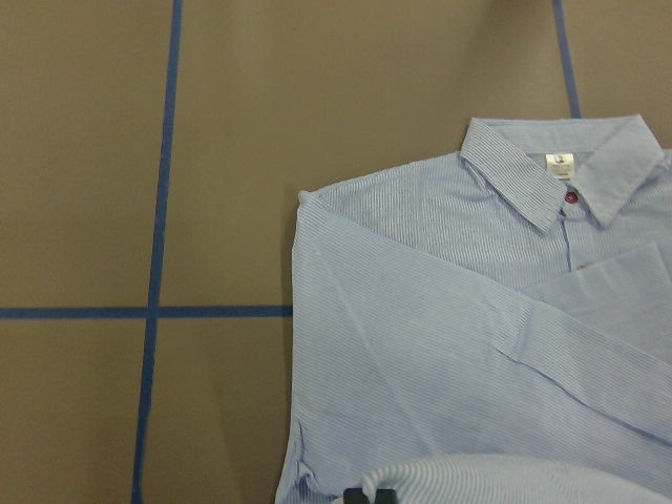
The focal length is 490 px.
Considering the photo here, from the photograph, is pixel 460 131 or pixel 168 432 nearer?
pixel 168 432

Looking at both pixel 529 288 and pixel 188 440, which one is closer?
pixel 188 440

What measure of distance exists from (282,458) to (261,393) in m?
0.05

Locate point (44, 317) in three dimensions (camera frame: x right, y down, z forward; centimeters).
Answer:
(-24.7, 5.3, 41.3)

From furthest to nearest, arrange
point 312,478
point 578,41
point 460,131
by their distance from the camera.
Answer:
point 578,41 → point 460,131 → point 312,478

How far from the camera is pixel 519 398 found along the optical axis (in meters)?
0.41

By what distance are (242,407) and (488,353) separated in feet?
0.69

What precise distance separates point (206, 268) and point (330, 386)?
0.486 feet

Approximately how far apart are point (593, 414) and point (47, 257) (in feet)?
1.59

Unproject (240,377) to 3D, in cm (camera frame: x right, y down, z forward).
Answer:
(-7.9, 10.2, 40.5)

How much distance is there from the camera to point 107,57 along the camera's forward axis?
48.2 cm

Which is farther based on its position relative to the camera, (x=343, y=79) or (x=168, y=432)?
(x=343, y=79)

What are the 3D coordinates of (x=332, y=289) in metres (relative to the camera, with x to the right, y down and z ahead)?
(-0.004, 0.030, 0.426)

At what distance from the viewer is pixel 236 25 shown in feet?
1.63

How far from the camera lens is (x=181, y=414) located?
396 mm

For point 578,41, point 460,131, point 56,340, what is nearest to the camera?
point 56,340

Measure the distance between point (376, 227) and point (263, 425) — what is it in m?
0.20

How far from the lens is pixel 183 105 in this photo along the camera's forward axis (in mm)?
471

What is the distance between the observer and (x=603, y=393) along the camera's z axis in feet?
1.33

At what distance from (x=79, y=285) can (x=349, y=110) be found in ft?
0.96

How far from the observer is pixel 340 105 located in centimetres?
47.7

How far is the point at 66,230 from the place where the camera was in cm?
43.4

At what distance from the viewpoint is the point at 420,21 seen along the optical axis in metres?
0.51
